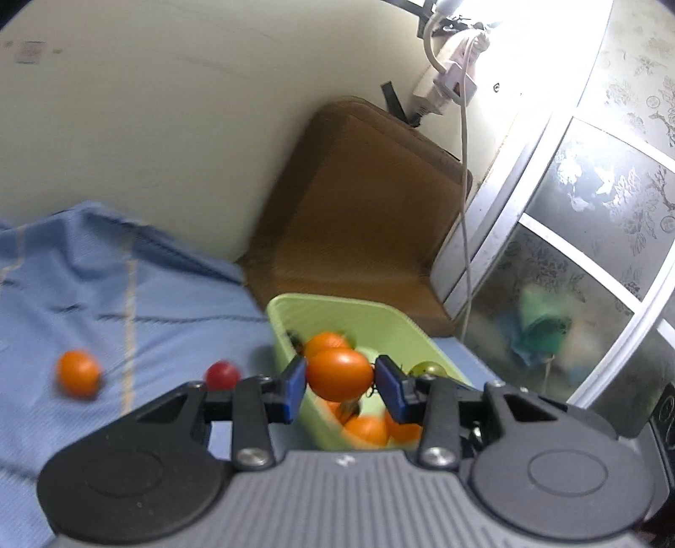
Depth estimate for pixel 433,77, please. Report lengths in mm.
It's roughly 358 mm from the lens.

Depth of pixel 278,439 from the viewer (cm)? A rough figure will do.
Roughly 20 cm.

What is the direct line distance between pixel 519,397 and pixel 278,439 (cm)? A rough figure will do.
Straight line: 18 cm.

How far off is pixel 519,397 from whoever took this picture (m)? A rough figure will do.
That's 0.08 m.

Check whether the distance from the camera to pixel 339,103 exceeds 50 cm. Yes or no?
no

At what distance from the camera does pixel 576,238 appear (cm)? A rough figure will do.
It's about 46 cm away.

